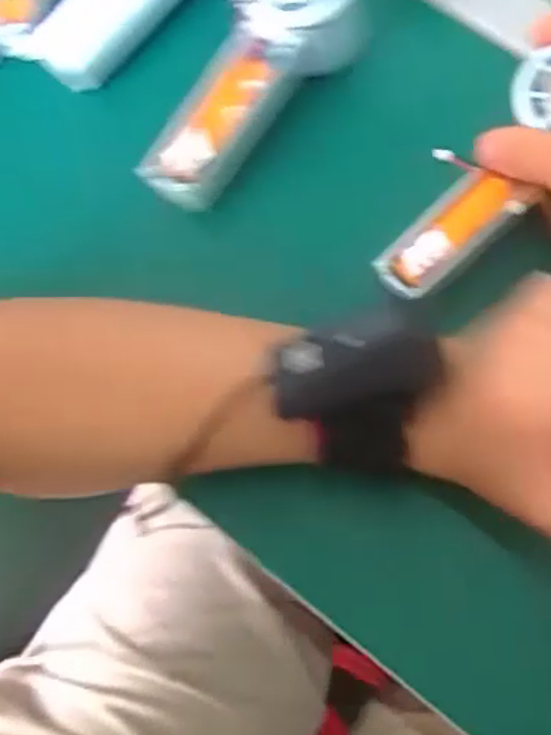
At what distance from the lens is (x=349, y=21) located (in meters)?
0.429

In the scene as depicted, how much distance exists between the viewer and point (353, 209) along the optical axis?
19.39 inches

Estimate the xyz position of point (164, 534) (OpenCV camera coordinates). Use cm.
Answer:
(-6.9, 11.1, 57.7)

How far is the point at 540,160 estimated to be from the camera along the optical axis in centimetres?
34.7

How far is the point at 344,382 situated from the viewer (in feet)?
1.003

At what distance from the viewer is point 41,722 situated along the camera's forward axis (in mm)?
552

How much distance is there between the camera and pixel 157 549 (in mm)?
573

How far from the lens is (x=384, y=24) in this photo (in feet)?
1.426

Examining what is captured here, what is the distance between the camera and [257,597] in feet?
1.854

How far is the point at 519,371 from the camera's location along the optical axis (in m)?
0.267

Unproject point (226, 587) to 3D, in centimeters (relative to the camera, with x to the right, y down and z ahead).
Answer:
(-2.7, 14.3, 55.9)
